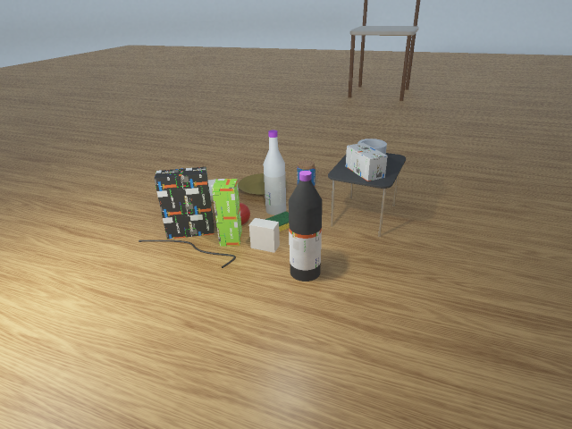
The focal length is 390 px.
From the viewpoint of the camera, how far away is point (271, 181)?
1.34 metres

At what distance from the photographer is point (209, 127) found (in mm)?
2347

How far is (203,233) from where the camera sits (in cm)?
129.2

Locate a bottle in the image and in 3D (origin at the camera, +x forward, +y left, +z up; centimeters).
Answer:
(305, 230), at (99.3, -4.9, -4.0)

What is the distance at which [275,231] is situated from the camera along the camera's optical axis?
117.8 centimetres

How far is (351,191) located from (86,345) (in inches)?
39.68

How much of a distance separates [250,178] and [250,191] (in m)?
0.10

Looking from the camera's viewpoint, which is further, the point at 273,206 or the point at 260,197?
the point at 260,197

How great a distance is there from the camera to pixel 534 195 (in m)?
1.49

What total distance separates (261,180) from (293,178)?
0.466ft

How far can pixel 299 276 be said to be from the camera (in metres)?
1.07

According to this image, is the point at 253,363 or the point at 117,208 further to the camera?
the point at 117,208

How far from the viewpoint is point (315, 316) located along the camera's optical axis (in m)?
0.96

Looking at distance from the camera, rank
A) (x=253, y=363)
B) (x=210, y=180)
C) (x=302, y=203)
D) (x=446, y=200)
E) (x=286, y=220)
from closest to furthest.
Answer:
1. (x=253, y=363)
2. (x=302, y=203)
3. (x=286, y=220)
4. (x=446, y=200)
5. (x=210, y=180)

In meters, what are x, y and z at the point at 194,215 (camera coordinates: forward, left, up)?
(1.254, 0.298, -0.004)

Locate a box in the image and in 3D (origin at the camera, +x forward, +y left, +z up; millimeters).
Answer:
(227, 212), at (1175, 178, 7)

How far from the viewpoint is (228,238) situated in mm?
1223

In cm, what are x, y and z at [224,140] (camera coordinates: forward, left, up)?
(212.7, 33.8, 40.7)

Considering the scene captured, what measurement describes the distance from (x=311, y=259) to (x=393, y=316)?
0.831ft
